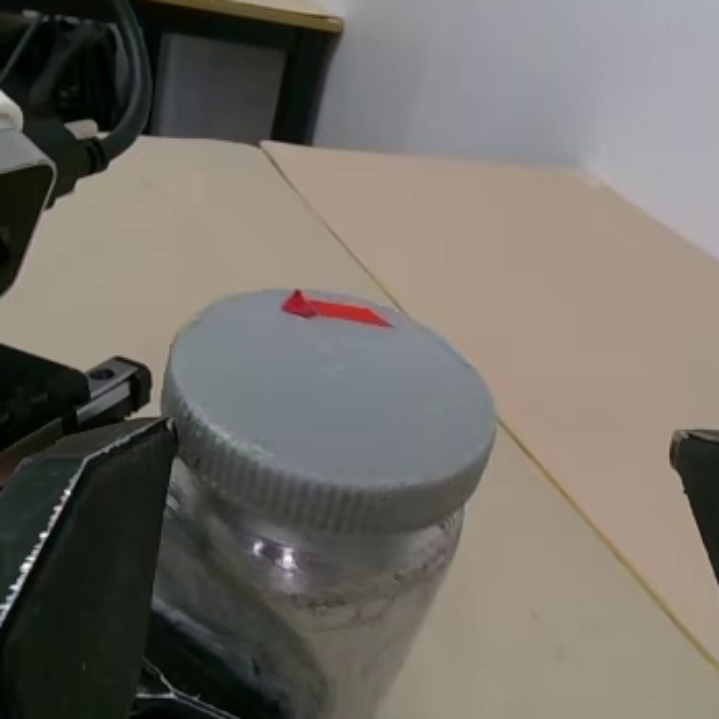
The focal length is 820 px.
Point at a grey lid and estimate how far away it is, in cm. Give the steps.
Location: (329, 422)
Edge pixels: (165, 373), (488, 454)
Span in the image = sqrt((488 - 165)**2 + (454 - 373)**2) = 333 px
Real span ~ 4.7 cm
Depth = focal length * real span / span in the image = 820 * 4.7 / 333 = 11.6 cm
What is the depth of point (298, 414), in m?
0.114
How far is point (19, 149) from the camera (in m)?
0.150
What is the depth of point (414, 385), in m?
0.128
